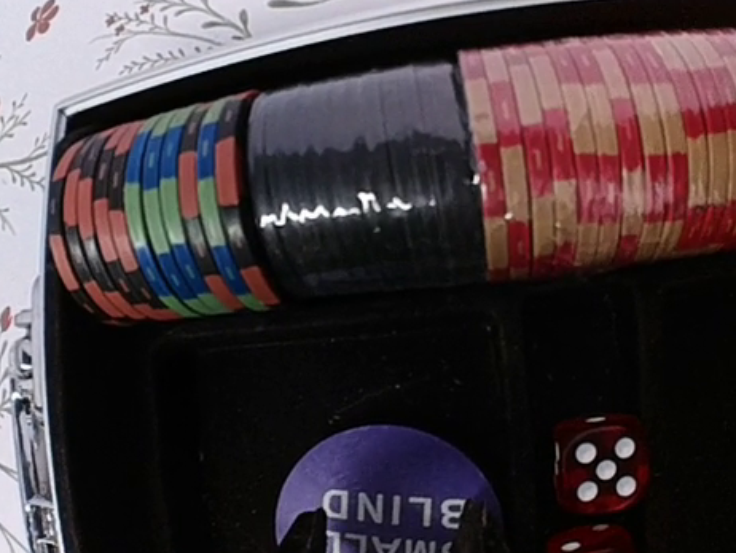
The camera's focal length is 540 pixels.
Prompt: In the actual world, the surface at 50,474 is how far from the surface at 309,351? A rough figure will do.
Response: Approx. 0.06 meters.

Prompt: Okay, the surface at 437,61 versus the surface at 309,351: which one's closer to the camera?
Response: The surface at 437,61.

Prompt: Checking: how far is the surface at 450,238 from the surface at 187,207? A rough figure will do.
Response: Approx. 0.04 meters.

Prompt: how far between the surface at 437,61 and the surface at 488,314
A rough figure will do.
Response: Approx. 0.04 meters.

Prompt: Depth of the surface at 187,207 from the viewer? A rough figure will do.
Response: Approx. 0.08 meters.

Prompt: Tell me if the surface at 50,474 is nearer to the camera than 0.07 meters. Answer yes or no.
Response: No.

